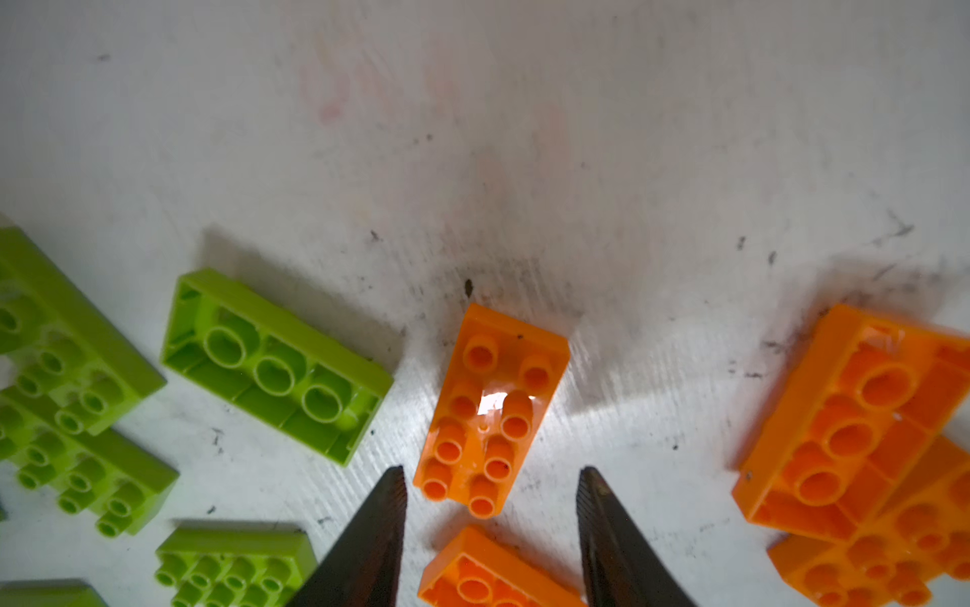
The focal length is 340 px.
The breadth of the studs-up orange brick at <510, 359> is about 3 cm.
